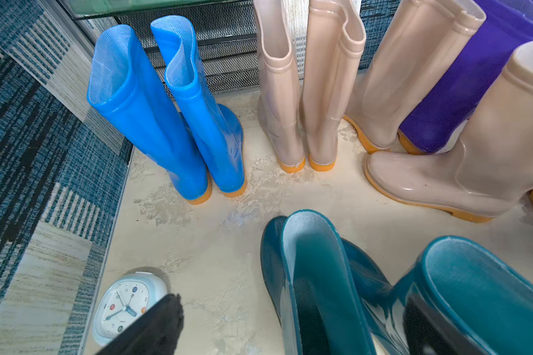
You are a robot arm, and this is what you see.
Operator: Which way, right or left in the camera's view, would the clock seen at (138, 290) move if kicked on the side turned toward the orange-yellow sole seen at (461, 214)?
Robot: Left
Operator: If the clock seen at (138, 290)'s image x-coordinate (increasing rightward) were mistakenly reported using the orange-yellow sole seen at (461, 214)'s, would the value be too small or too large?
Robot: Too large
Operator: If the photo were flipped vertically, which side would the paper-stuffed beige boot seen at (438, 18) be on, left or right?
Robot: Right
